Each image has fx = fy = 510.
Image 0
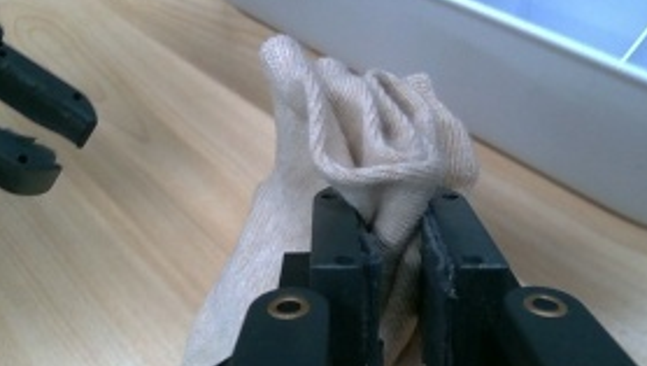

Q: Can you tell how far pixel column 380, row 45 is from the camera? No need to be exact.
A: 0.22 metres
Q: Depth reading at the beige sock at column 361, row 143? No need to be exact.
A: 0.10 metres
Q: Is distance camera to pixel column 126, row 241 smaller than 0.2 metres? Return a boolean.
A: false
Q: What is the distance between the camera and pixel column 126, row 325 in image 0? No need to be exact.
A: 0.22 metres
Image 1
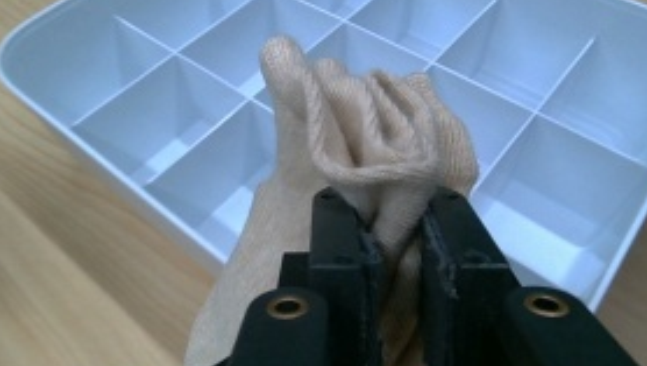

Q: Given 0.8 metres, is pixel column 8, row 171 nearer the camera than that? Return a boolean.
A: true
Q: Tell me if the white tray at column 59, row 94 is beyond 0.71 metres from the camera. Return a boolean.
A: false
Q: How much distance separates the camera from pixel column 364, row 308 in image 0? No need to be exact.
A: 0.07 metres
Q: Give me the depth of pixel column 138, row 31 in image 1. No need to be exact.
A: 0.31 metres
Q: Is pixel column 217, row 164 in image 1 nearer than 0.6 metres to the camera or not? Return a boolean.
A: true
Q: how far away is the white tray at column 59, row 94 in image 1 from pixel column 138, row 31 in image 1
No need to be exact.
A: 0.06 metres
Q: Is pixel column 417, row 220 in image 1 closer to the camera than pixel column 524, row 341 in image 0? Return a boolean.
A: false
